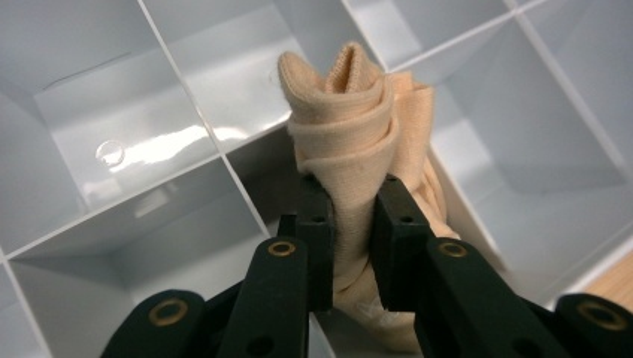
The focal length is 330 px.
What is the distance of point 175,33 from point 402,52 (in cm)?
11.6

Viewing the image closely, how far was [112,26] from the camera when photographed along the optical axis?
0.13 meters

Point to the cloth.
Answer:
(359, 127)

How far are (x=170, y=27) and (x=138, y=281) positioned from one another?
11.4 cm

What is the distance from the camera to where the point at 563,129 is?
128mm

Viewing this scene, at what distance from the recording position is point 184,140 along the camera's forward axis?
0.15 m

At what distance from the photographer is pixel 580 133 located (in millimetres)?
124

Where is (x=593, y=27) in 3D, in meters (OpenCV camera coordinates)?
(0.132, -0.072, 0.153)

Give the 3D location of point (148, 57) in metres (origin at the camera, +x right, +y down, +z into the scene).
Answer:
(-0.081, -0.059, 0.154)

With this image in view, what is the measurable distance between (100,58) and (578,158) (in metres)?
0.21

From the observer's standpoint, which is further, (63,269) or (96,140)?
(96,140)

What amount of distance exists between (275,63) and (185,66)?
0.04 metres

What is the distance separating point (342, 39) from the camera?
0.411ft

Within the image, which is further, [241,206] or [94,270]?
[241,206]

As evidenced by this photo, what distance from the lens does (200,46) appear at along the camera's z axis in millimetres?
159

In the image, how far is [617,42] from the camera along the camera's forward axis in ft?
0.48

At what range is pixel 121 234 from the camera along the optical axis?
4.70 inches

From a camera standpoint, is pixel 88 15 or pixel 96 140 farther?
pixel 96 140
